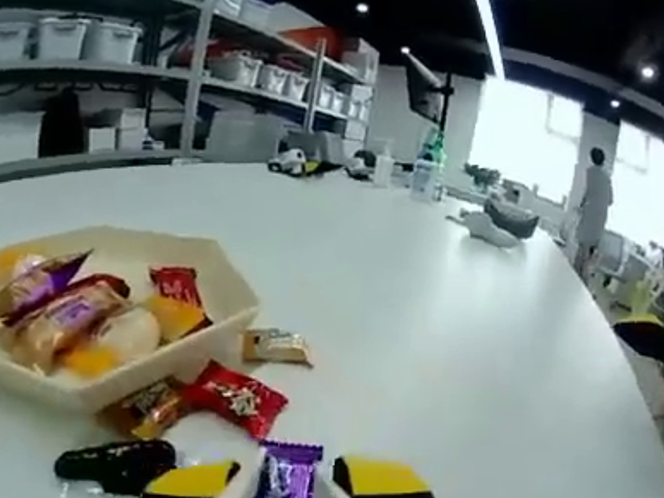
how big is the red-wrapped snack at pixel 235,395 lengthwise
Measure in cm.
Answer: Around 4.2 cm long.
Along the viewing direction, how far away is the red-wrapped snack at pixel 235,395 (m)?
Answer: About 0.161 m.
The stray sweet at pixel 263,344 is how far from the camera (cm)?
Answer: The depth is 21.0 cm.
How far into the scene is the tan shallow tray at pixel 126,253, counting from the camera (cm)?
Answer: 28.3 cm.
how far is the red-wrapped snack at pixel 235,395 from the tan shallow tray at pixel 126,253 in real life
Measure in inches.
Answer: I get 7.3 in.
